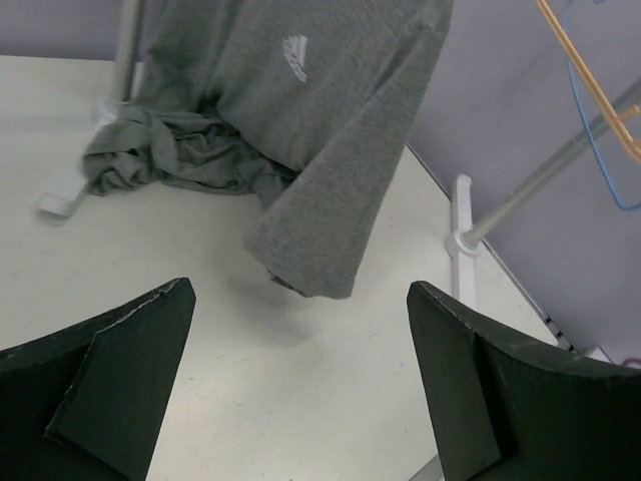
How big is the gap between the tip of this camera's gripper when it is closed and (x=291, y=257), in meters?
0.243

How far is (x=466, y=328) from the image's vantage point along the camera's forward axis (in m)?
0.095

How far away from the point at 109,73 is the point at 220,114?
0.621ft

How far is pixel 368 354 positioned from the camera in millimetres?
502

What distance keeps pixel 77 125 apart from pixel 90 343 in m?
0.528

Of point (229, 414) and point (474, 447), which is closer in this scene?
point (474, 447)

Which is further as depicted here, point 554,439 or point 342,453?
point 342,453

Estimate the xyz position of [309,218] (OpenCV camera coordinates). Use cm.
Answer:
(-0.3, -2.4, 36.7)

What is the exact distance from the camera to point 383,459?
1.417 ft

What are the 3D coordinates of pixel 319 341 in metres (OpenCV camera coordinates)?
(0.009, 0.119, 0.484)

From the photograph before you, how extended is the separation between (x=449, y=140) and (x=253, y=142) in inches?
18.63

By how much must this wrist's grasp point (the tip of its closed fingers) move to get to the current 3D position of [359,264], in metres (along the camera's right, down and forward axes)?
(0.052, 0.003, 0.250)

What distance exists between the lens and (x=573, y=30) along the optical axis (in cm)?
62.4

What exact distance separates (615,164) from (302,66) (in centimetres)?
53.9

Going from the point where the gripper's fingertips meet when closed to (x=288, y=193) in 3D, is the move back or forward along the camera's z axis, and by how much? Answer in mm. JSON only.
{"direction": "forward", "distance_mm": 216}

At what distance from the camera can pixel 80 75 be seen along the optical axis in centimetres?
56.0

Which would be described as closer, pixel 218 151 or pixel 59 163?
pixel 59 163

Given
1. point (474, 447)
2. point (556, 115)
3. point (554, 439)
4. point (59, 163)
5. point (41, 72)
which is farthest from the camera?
point (556, 115)

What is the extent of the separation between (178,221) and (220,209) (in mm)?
62

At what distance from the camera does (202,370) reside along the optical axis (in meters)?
0.406

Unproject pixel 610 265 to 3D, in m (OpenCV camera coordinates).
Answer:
(0.502, 0.035, 0.655)

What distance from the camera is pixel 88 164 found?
44.6cm

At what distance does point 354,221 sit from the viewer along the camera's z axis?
1.186ft

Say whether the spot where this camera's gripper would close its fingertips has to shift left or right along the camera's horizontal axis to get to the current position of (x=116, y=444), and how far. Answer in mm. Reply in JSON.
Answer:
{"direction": "left", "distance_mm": 43}

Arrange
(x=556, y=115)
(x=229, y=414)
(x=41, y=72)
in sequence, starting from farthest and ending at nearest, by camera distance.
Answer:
(x=556, y=115)
(x=41, y=72)
(x=229, y=414)

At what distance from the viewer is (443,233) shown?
0.710 metres

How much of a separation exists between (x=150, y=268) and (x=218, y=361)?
0.131 m
